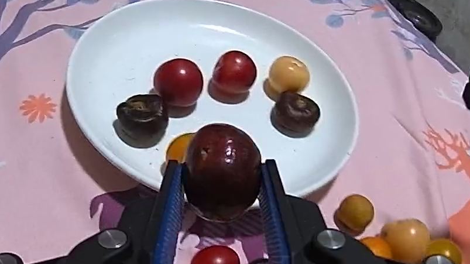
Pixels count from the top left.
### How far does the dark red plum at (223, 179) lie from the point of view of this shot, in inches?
It's about 4.3 in away.

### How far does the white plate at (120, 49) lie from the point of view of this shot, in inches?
It's about 13.1 in away.

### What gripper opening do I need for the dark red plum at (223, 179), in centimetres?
It measures about 2.4 cm.

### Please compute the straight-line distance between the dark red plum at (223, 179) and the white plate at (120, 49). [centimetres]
Estimated: 25.2 cm.

